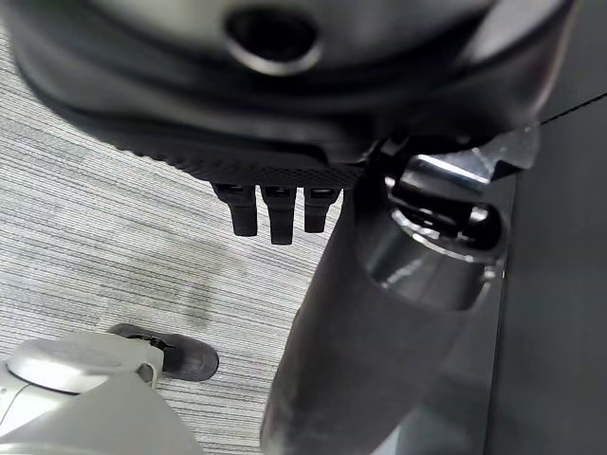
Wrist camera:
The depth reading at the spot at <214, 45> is 1.8 inches.
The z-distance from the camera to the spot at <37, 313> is 18.8 inches.
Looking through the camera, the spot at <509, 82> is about 1.9 inches away.
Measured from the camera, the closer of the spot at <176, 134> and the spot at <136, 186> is the spot at <176, 134>.
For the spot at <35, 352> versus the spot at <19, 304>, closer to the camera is the spot at <35, 352>.
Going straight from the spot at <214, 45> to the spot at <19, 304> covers 25.6 inches.
